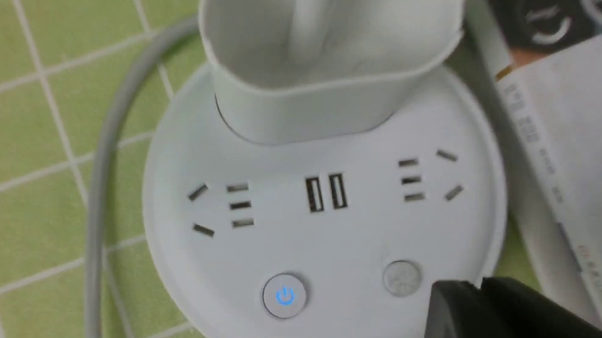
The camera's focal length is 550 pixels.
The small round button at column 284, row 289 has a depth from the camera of 20 centimeters.
